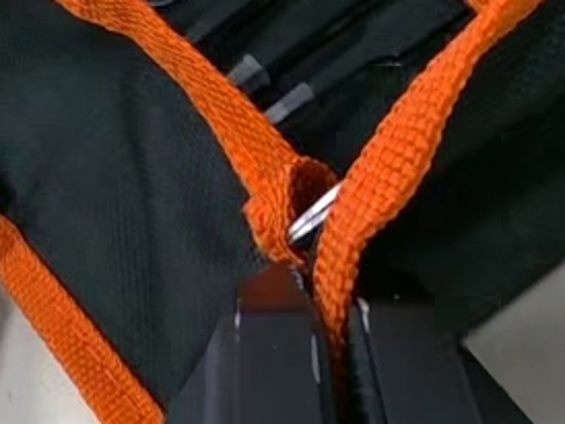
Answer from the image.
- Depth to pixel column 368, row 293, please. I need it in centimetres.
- 8.0 centimetres.
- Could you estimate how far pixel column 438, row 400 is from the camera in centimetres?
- 6.8 centimetres.
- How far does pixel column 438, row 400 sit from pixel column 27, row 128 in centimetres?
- 11.5 centimetres.
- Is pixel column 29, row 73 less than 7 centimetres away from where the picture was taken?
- No.
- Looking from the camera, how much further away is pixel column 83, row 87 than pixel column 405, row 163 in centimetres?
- 7.1 centimetres.
